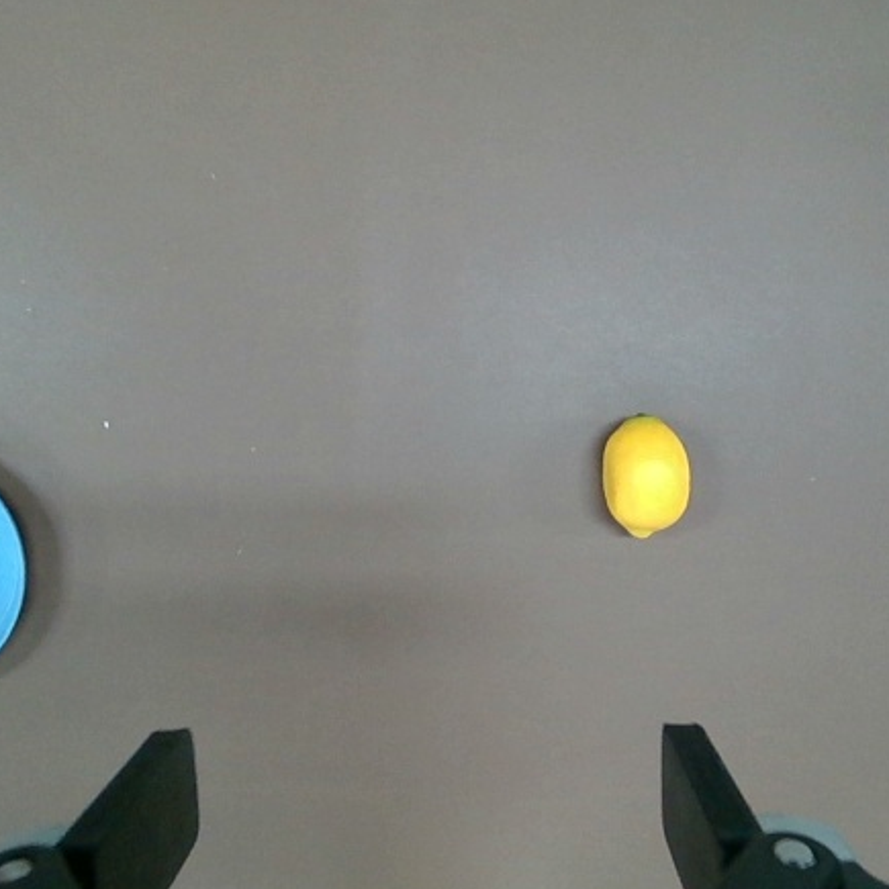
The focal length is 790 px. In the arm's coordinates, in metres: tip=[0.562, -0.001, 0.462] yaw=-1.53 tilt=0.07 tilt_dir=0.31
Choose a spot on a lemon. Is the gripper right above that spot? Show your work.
Lemon: pixel (646, 460)
Spot straight below the gripper: (473, 500)
Offset right in the picture ≈ 0.124 m
Offset up in the picture ≈ 0.034 m
Picture right, in the arm's axes = (cos(yaw), sin(yaw)) = (cos(-1.53), sin(-1.53)) = (0.041, -0.999)
Picture up, in the arm's axes = (-sin(yaw), cos(yaw)) = (0.999, 0.041)
Move = offset right · picture right + offset up · picture up = 0.124 · (0.041, -0.999) + 0.034 · (0.999, 0.041) = (0.039, -0.122) m
Target = tip + move = (0.562, -0.001) + (0.039, -0.122) = (0.601, -0.123) m
Length of the move = √(0.039² + (-0.122)²) = 0.128 m
Lined up (within 0.02 m)? 0.128 ≥ 0.02, so no
